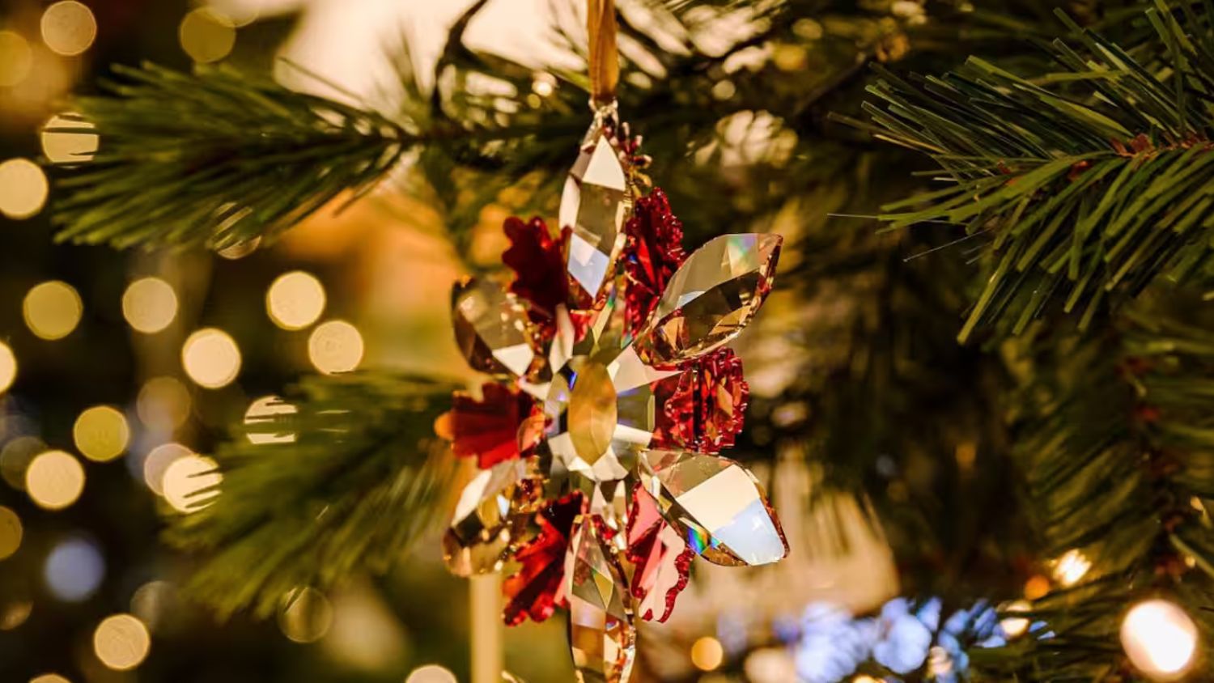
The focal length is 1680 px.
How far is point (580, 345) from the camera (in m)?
0.235
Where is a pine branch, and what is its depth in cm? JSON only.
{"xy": [218, 159], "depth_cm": 24.8}
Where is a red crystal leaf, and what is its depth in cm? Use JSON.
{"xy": [650, 255], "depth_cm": 22.7}
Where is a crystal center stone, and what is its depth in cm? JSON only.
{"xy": [600, 413], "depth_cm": 22.9}
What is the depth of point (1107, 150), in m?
0.179
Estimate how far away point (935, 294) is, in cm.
30.3
